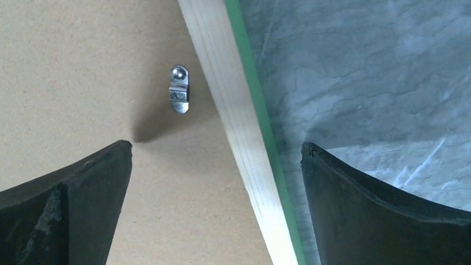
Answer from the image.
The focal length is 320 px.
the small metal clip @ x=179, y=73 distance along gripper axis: 1.8 centimeters
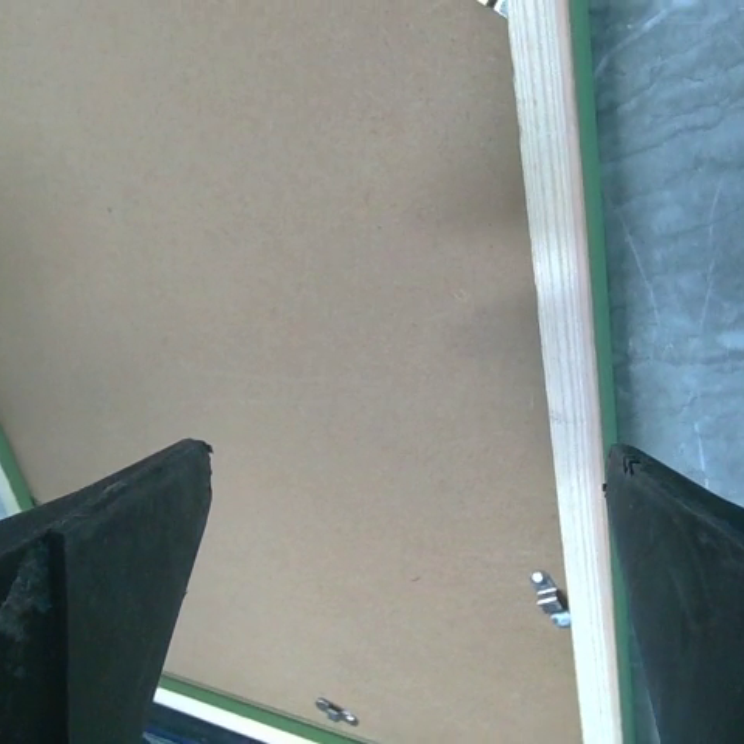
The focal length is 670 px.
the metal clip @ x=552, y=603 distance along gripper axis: 1.2 centimeters
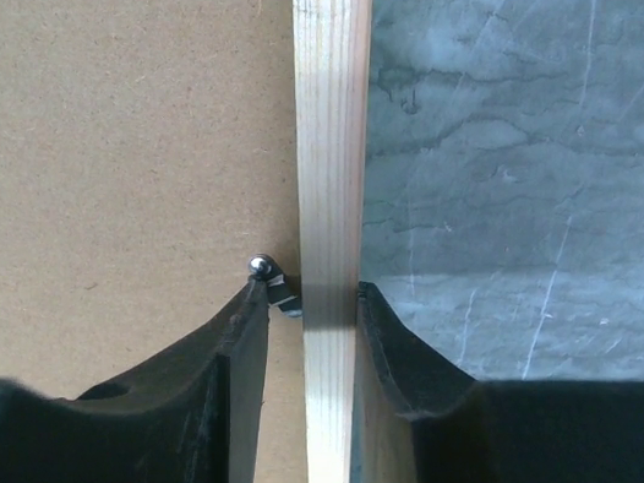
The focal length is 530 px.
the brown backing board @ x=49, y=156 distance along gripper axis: 2.3 centimeters
